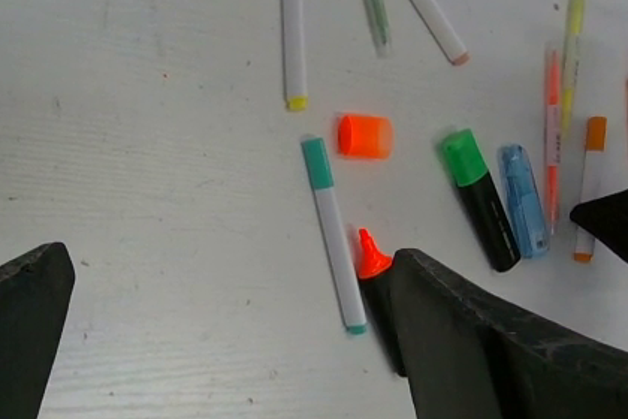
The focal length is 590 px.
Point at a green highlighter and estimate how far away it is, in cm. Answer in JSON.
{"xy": [467, 169], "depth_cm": 40.0}
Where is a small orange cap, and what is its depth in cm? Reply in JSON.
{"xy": [365, 136], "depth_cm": 36.5}
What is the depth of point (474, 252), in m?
0.418
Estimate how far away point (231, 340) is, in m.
0.328
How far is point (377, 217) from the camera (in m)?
0.380
